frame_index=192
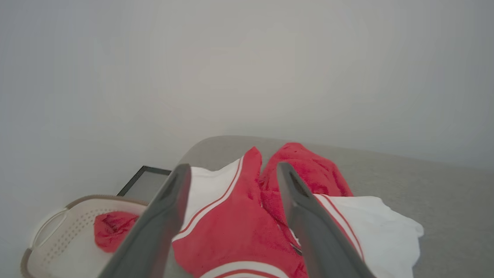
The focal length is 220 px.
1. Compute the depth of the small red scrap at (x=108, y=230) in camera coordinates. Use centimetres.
I'd estimate 55.7 cm.
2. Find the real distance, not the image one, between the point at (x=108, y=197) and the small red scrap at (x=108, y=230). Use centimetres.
That's roughly 10.4 cm.
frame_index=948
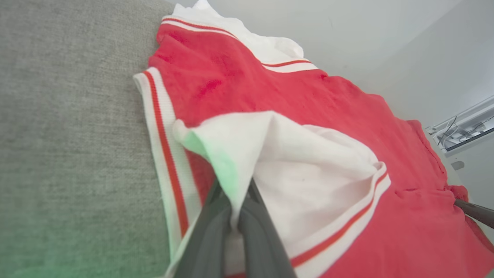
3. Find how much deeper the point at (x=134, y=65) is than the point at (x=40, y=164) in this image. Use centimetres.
4.4 cm.
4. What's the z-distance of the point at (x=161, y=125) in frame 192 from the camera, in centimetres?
The depth is 72.6 cm.
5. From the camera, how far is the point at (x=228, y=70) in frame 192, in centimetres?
55.0 cm.
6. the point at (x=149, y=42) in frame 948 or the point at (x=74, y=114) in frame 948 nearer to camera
The point at (x=74, y=114) in frame 948 is the nearer one.
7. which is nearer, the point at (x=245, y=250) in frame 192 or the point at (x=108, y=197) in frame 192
Looks like the point at (x=245, y=250) in frame 192.
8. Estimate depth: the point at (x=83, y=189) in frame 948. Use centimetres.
It's about 8.2 cm away.
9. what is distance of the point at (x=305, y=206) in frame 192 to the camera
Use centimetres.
Depth: 7.9 cm.
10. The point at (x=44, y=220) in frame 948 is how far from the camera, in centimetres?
The camera is 7.1 cm from the point at (x=44, y=220) in frame 948.
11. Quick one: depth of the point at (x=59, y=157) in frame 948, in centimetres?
8.1 cm from the camera.
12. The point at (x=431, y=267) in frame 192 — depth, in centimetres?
It's roughly 25.5 cm from the lens.
